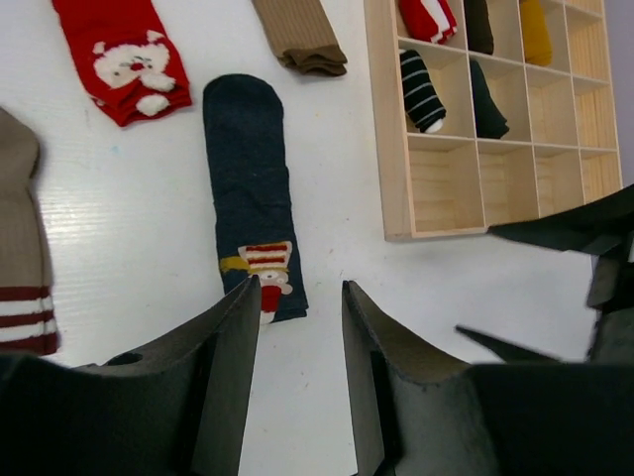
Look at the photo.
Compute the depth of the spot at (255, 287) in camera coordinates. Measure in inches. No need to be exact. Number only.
5
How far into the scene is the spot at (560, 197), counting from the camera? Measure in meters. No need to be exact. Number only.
0.60
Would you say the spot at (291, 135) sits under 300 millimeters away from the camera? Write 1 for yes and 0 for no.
0
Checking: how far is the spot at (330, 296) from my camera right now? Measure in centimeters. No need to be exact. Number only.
43
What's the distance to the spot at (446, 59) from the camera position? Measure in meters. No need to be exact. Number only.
0.48
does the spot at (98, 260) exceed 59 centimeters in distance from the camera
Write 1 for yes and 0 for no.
0
